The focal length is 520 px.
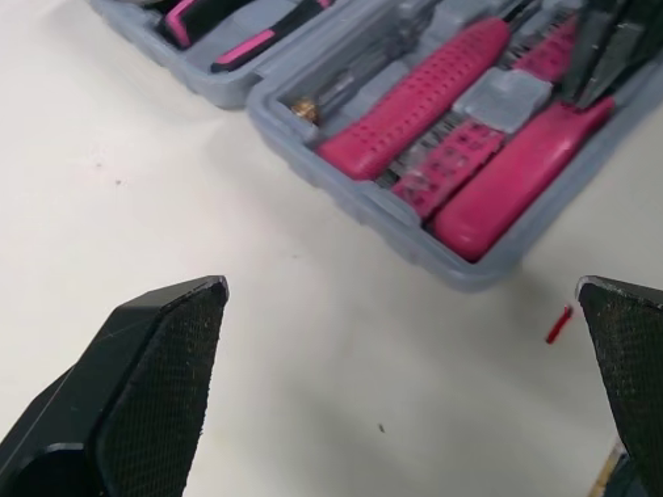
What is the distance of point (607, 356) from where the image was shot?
92 millimetres

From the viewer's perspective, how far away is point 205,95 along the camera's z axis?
0.22 meters

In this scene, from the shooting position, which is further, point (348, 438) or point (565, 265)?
point (565, 265)

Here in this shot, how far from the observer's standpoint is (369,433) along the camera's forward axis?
160mm

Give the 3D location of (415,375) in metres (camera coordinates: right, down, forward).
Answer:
(0.027, 0.041, 0.167)

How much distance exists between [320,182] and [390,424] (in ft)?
0.29

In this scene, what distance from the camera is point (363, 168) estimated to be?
0.610ft

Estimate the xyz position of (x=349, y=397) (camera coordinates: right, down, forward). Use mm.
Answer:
(6, 48, 165)

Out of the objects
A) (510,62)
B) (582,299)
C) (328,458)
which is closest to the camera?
(582,299)

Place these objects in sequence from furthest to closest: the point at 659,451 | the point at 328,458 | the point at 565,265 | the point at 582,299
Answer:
the point at 565,265
the point at 328,458
the point at 582,299
the point at 659,451

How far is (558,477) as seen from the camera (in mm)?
151

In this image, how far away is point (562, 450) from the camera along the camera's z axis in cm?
15.4

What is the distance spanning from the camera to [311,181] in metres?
0.20

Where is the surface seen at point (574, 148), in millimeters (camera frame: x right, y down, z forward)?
(90, -37, 186)

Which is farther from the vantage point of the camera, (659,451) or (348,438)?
(348,438)

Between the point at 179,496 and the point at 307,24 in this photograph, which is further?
the point at 307,24

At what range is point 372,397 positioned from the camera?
16.5 cm

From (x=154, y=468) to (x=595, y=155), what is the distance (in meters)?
0.18

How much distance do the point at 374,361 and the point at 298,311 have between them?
0.03 meters

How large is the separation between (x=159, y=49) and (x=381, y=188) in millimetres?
118

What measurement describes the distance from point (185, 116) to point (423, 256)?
0.403ft

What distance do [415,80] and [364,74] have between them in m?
0.02

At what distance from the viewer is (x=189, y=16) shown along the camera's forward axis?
0.771ft
